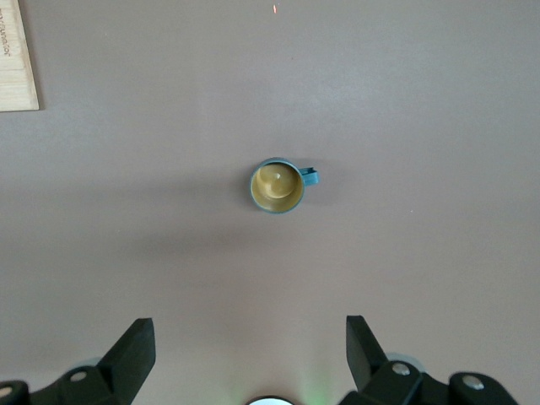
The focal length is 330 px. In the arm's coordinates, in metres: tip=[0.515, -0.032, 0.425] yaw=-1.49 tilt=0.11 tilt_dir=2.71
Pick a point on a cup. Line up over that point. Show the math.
Cup: at (278, 183)
Where the gripper would land: (275, 187)
Offset right in the image ~ 0.005 m
Offset up in the image ~ 0.008 m
Image right, in the arm's axes = (cos(yaw), sin(yaw)) = (cos(-1.49), sin(-1.49)) = (0.081, -0.997)
Image up, in the arm's axes = (-sin(yaw), cos(yaw)) = (0.997, 0.081)
Move = offset right * image right + offset up * image up = 0.005 * (0.081, -0.997) + 0.008 * (0.997, 0.081) = (0.008, -0.004) m
Goal = tip + move = (0.515, -0.032) + (0.008, -0.004) = (0.523, -0.036) m
Length of the move = sqrt(0.008**2 + (-0.004)**2) = 0.009 m
Lined up to begin with (within 0.02 m)? 0.009 < 0.02, so yes
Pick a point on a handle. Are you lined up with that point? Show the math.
Handle: at (310, 175)
Where the gripper would land: (275, 187)
Offset right in the image ~ 0.056 m
Offset up in the image ~ 0.027 m
Image right, in the arm's axes = (cos(yaw), sin(yaw)) = (cos(-1.49), sin(-1.49)) = (0.081, -0.997)
Image up, in the arm's axes = (-sin(yaw), cos(yaw)) = (0.997, 0.081)
Move = offset right * image right + offset up * image up = 0.056 * (0.081, -0.997) + 0.027 * (0.997, 0.081) = (0.031, -0.054) m
Goal = tip + move = (0.515, -0.032) + (0.031, -0.054) = (0.546, -0.086) m
Length of the move = sqrt(0.031**2 + (-0.054)**2) = 0.062 m
Lined up (within 0.02 m)? 0.062 >= 0.02, so no
